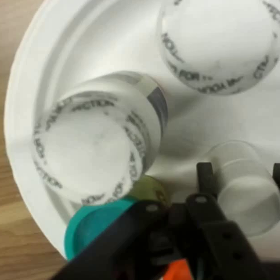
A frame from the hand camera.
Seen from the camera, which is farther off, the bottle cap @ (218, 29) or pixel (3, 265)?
pixel (3, 265)
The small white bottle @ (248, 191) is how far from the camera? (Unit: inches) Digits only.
5.6
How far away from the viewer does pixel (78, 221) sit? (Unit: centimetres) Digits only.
15.9
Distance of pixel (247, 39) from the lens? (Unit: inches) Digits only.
3.9
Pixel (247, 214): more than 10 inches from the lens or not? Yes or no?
no
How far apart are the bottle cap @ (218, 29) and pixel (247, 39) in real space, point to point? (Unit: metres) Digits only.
0.009
